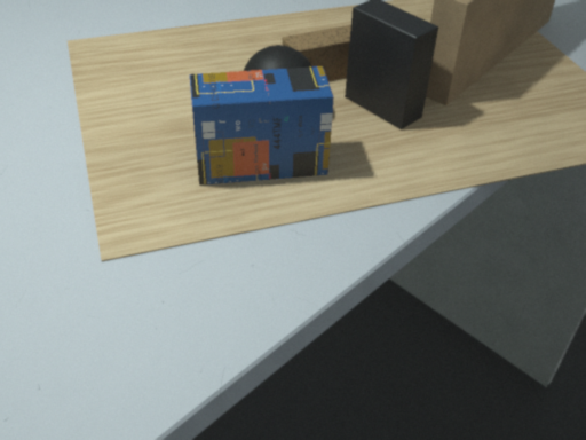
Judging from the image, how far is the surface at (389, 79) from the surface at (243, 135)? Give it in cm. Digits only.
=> 15.3
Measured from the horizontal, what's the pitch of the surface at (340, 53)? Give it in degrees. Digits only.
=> 90
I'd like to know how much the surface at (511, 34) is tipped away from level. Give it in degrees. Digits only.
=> 90
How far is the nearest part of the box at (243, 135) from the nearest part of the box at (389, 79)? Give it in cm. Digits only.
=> 7.0
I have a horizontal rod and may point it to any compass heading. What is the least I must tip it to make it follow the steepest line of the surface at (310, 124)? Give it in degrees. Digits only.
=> 90
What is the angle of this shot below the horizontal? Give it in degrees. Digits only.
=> 43
